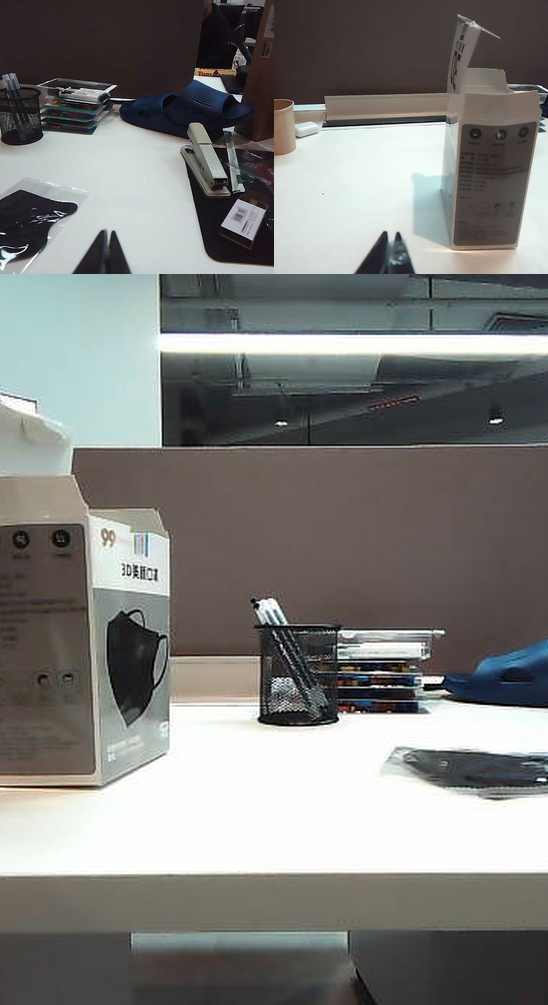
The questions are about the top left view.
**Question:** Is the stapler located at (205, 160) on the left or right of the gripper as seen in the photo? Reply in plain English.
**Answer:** To reach the stapler located at (205, 160), the hand has to go right.

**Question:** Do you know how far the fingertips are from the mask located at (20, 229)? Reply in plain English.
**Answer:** The distance from the fingertips to the mask located at (20, 229) is 27.2 cm.

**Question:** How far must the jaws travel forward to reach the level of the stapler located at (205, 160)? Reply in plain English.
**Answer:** Looking down the gripper's axis, the fingertips are behind the stapler located at (205, 160) by 27.1 cm.

